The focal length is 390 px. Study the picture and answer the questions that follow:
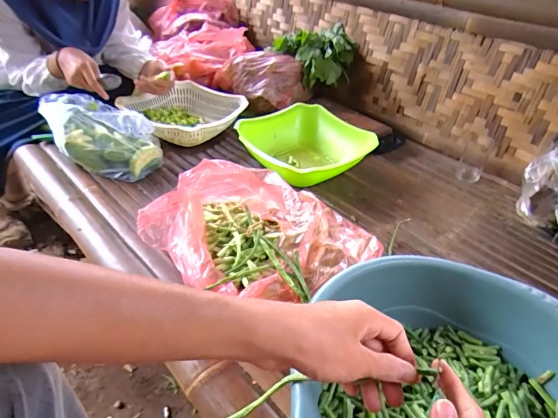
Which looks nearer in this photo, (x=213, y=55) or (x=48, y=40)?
(x=48, y=40)

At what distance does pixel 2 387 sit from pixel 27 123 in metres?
0.961

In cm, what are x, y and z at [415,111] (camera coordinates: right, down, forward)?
(39.8, -28.6, 112.5)

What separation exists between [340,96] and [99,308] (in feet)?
3.772

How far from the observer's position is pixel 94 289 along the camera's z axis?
8.92 inches

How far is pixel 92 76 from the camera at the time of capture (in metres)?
0.850

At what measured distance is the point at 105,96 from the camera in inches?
35.47

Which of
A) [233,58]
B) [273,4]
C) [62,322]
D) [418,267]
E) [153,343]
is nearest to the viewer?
[62,322]

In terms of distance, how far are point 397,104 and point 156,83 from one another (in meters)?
0.688

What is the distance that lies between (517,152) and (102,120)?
3.250ft

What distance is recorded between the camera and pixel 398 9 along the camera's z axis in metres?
1.080

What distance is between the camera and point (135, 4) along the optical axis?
59.63 inches

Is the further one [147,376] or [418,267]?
[147,376]

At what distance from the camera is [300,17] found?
4.342ft

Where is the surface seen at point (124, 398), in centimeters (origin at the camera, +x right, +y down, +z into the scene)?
(-44.2, 54.1, 110.2)

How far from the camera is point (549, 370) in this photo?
46.2cm

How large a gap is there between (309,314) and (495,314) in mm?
342

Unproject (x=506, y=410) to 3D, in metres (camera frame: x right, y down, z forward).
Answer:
(0.243, 0.215, 0.411)

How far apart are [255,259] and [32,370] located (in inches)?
15.48

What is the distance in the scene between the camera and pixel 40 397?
0.818 ft

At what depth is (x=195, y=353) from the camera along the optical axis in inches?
9.98

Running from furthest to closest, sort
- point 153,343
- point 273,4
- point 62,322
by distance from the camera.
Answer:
point 273,4, point 153,343, point 62,322

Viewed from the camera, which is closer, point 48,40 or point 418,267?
point 418,267
